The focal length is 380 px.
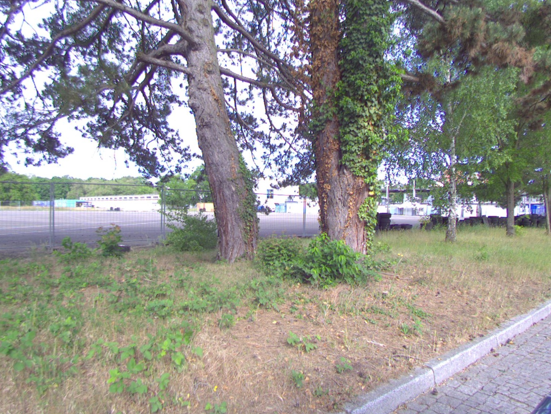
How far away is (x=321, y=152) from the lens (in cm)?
649

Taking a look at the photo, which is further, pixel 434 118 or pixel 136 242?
pixel 434 118

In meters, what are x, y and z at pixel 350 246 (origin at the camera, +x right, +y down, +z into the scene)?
(1.17, 0.60, 5.98)

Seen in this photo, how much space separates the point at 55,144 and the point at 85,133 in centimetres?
283

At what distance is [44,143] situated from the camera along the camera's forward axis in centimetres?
1065

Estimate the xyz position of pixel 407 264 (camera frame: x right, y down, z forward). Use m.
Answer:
(2.59, 1.10, 7.55)

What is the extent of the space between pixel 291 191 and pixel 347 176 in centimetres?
789

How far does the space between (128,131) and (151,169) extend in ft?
4.91

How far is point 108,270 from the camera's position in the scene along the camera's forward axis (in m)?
6.44

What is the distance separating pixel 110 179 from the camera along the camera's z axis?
41.1 ft

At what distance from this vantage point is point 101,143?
12921 millimetres

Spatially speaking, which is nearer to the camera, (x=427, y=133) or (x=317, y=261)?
(x=317, y=261)

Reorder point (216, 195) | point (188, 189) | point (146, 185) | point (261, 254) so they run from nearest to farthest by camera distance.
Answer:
point (261, 254) < point (216, 195) < point (146, 185) < point (188, 189)

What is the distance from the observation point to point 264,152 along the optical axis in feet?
41.4

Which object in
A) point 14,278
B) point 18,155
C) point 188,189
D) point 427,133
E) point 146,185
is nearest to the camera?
point 14,278

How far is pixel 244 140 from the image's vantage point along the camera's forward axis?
551 inches

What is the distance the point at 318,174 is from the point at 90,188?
8059 mm

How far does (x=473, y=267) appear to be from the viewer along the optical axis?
7.91m

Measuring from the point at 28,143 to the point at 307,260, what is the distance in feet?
31.5

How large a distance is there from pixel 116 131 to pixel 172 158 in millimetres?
2092

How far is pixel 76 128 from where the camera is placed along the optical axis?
552 inches

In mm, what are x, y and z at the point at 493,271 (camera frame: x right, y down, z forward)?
(4356, 1241, 7763)
